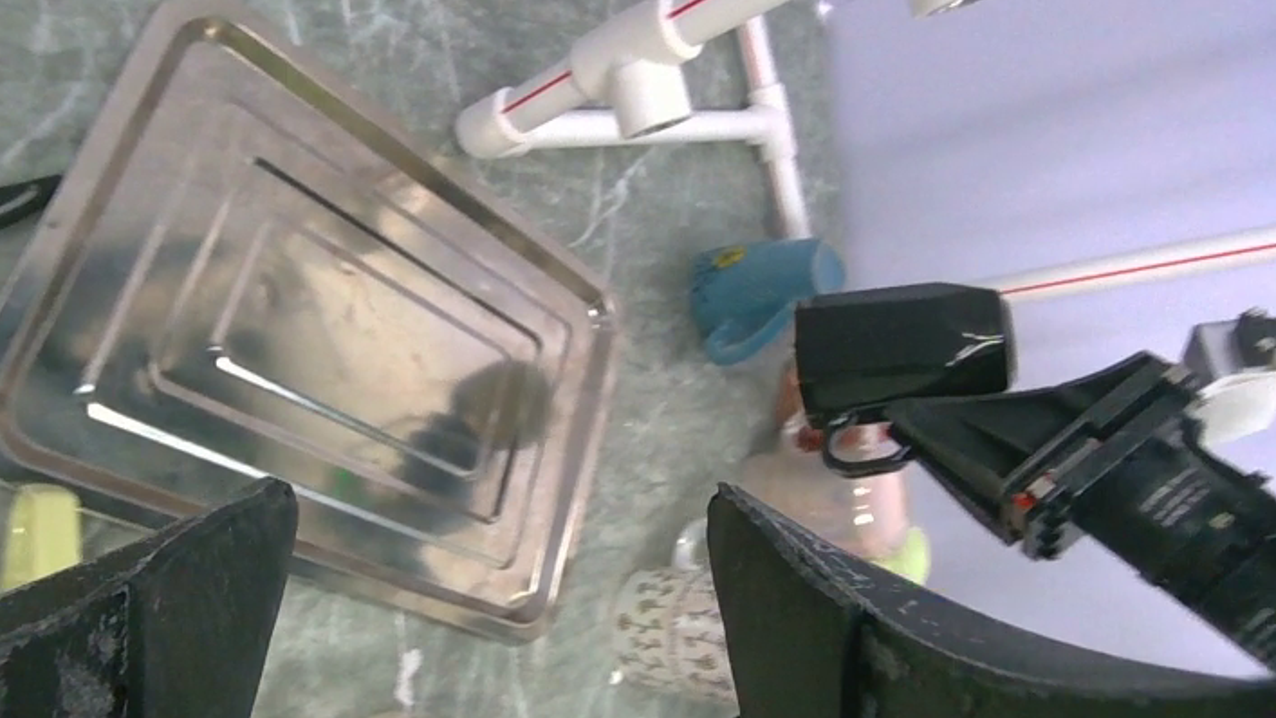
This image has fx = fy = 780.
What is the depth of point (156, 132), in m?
0.369
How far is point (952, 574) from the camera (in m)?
0.829
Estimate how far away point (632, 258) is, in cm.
60.3
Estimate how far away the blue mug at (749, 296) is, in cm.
59.6
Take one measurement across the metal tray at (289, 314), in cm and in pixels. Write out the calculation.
Actual size: about 35.1 cm
Edge pixels: (43, 214), (606, 409)
Size in the image = sqrt((606 - 43)^2 + (409 - 214)^2) = 596 px
